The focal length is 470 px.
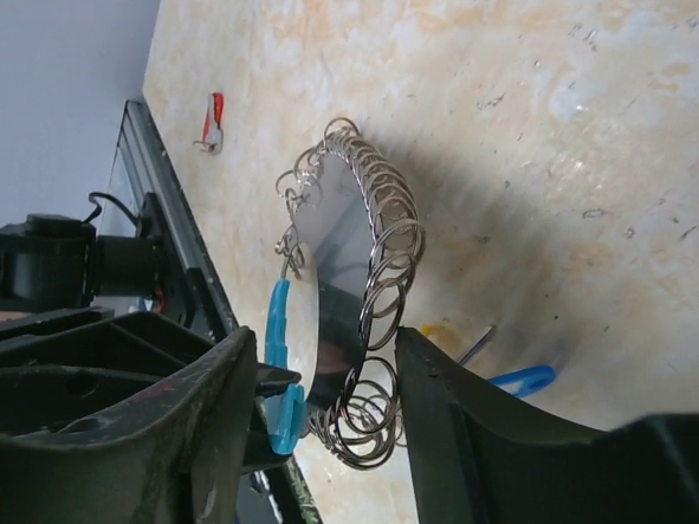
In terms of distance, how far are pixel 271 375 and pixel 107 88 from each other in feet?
2.041

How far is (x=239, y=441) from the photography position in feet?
0.371

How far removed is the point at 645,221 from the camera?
139 mm

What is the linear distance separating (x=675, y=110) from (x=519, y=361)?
3.65 inches

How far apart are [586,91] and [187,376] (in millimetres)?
150

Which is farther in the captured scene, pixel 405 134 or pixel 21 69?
pixel 21 69

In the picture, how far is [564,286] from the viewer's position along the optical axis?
0.518 feet

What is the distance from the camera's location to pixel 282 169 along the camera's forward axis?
31.0 cm

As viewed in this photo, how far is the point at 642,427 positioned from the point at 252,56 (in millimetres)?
369

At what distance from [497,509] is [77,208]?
0.830 meters

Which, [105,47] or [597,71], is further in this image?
[105,47]

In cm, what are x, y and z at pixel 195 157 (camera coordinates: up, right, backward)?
(9.9, -14.7, -44.0)

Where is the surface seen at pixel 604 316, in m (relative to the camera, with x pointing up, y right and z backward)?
(-0.017, 0.081, -0.147)

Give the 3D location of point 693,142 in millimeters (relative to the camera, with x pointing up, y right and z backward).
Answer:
(33, 96, -131)

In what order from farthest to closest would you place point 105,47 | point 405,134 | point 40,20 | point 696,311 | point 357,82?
point 105,47, point 40,20, point 357,82, point 405,134, point 696,311

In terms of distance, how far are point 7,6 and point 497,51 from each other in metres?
0.619

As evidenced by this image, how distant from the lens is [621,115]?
0.479 feet

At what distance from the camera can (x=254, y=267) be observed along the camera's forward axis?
33.6 centimetres

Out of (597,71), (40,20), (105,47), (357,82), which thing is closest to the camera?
(597,71)

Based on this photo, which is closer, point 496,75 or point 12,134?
point 496,75

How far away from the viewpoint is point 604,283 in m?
0.147

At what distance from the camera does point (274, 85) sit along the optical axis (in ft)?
1.058

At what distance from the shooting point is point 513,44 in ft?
0.579
